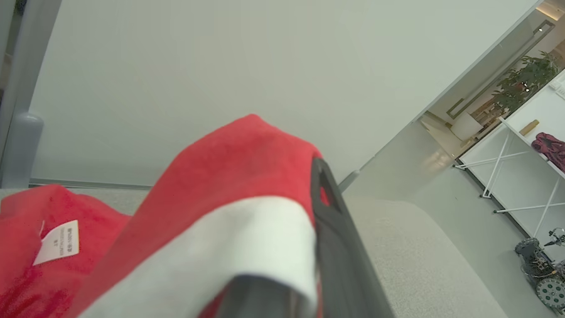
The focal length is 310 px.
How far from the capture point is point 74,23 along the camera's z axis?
442 mm

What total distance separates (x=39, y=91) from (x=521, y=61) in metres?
4.669

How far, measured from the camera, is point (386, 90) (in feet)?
2.848

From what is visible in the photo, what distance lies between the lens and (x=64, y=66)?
48.2cm

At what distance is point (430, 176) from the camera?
279.8cm

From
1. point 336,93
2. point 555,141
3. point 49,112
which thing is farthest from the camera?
point 555,141

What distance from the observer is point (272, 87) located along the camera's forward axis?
0.692 m

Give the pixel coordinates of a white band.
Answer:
(245, 242)

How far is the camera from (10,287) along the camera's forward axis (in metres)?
0.169

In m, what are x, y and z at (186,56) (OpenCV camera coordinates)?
(-0.173, -0.186, 0.553)

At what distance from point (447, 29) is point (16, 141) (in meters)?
0.973

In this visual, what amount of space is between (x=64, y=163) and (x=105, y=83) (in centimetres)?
20.9

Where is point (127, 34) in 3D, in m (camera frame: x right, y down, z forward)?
(-0.247, -0.197, 0.484)

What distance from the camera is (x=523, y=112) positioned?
3051 mm

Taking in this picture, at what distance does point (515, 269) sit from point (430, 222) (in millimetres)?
2226

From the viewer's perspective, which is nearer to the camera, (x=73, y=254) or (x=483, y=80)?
(x=73, y=254)

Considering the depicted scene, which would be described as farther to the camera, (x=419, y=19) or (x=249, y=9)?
(x=419, y=19)

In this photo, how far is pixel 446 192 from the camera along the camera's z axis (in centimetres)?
272.4
